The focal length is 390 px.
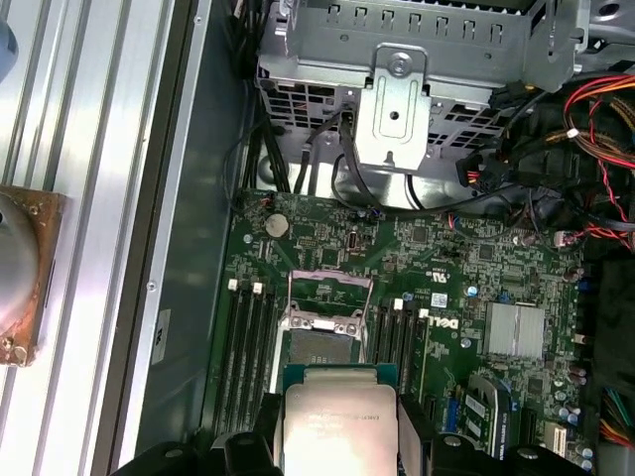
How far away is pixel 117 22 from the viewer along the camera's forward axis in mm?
384

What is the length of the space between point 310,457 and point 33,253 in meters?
0.325

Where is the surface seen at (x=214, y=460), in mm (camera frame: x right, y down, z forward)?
(-27, 56, 100)

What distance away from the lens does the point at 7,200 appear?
1.148 feet

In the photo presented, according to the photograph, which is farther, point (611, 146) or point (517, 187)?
point (517, 187)

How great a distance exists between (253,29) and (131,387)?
0.742 feet

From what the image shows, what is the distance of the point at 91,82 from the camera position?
0.378 m

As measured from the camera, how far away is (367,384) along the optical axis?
0.151 metres

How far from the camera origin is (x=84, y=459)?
34.5 cm

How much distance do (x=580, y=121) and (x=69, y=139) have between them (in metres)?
0.429

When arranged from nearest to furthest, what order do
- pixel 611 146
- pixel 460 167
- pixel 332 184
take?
pixel 611 146 < pixel 460 167 < pixel 332 184

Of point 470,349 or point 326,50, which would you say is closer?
point 326,50

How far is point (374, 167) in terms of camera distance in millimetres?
268

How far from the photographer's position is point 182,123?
0.640 ft

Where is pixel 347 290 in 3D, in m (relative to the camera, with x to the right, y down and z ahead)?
(0.025, 0.040, 0.335)

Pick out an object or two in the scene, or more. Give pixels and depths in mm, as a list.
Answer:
- cpu cover (324, 319): 326 mm
- green circuit board (446, 249): 337 mm

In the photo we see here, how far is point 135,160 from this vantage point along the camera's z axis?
1.213 ft

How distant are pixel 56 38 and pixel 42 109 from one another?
7.4cm
